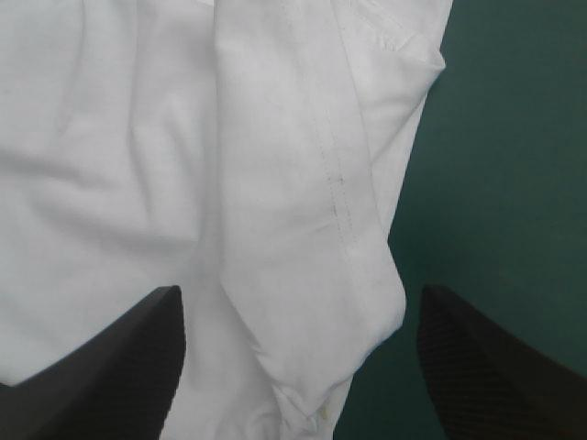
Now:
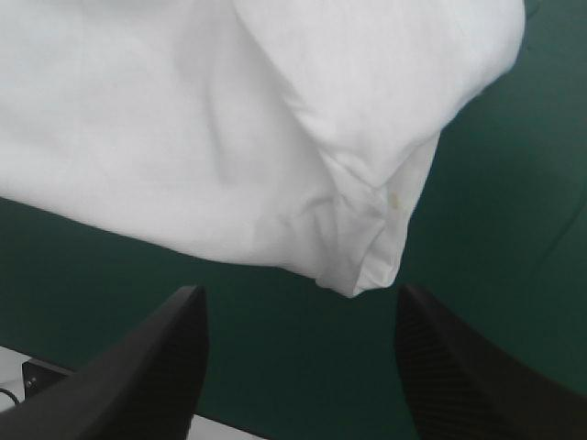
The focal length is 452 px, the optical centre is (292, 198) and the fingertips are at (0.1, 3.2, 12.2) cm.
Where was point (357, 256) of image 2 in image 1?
out of view
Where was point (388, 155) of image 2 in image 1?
[317, 392]
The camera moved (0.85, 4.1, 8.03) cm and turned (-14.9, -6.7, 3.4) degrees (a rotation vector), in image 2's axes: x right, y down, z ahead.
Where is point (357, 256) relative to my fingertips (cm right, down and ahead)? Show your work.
In image 1: out of view, so can't triangulate
Depth ≈ 15.9 cm
Right of the camera = (x - centre x) * depth / focal length = (357 - 292) * 15.9 / 452 = 2.3 cm
Down from the camera = (y - centre y) * depth / focal length = (256 - 198) * 15.9 / 452 = 2.0 cm
From the fingertips = (right, down, depth) - fingertips = (2.3, 2.0, 15.9) - (0.1, 3.2, 12.2) = (2.2, -1.2, 3.7) cm
If I closed now, would that point be between the fingertips? no
